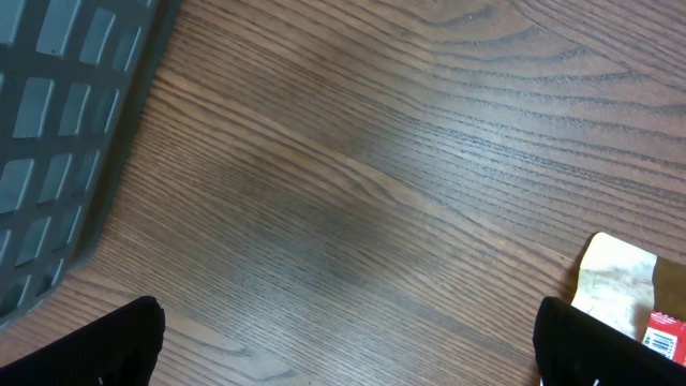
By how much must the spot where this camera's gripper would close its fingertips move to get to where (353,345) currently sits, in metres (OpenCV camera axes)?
(0.007, 0.077, 0.157)

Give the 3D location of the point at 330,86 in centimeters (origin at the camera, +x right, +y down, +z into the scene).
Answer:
(-0.9, -7.0, 22.8)

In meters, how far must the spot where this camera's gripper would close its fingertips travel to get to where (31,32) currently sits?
0.152

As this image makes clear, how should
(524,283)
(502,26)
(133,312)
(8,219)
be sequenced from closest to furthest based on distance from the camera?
1. (133,312)
2. (8,219)
3. (502,26)
4. (524,283)

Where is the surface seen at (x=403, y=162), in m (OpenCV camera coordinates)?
(0.039, -0.021, 0.231)

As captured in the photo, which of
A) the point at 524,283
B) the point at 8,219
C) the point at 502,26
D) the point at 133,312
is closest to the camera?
the point at 133,312

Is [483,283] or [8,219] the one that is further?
[483,283]

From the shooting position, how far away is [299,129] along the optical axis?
23.3cm

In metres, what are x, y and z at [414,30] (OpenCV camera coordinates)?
(0.044, -0.103, 0.218)

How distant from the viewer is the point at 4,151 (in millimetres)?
138

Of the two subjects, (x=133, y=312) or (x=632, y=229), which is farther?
(x=632, y=229)

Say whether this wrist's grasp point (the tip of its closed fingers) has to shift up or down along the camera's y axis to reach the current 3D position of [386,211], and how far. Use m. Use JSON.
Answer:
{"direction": "up", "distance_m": 0.022}

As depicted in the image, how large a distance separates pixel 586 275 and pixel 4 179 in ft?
1.057

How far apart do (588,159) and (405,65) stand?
0.432 feet

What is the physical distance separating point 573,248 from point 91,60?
11.67 inches

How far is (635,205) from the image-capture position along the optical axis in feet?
0.730

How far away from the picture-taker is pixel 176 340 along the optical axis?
26.5 cm

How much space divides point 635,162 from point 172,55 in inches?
12.21

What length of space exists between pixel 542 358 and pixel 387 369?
191 millimetres

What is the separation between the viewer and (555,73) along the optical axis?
0.215 metres

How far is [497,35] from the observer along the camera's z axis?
215 mm

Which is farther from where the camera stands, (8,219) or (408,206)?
(408,206)

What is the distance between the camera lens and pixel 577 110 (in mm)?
217

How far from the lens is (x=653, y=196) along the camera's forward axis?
22.1cm

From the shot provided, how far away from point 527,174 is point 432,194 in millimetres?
62

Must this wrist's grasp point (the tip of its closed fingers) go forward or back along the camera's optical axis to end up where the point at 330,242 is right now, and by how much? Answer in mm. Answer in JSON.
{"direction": "forward", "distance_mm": 147}

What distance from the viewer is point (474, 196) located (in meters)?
0.230
